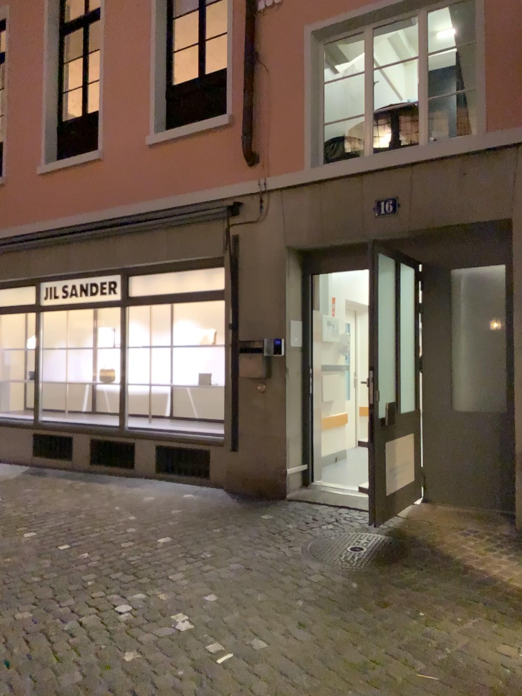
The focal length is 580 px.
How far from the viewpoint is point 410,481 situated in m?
4.84

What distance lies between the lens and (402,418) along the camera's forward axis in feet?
15.0

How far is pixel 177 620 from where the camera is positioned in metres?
3.00

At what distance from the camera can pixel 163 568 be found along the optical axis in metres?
3.71

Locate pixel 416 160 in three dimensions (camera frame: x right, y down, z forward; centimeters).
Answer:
(132, -152, 492)

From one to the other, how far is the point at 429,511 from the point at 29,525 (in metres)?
3.32

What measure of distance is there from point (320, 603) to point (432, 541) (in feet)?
4.43

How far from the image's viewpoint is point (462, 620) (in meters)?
2.93

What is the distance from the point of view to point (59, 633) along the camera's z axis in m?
2.89

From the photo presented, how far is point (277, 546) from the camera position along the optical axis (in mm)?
4086

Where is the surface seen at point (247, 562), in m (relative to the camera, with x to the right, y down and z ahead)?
(-0.08, 1.45, 3.78)

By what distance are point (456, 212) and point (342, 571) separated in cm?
291

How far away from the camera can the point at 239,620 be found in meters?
3.00

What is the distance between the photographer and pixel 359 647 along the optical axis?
2693mm

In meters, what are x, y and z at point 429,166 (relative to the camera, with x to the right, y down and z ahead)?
(1.42, -1.46, 4.87)
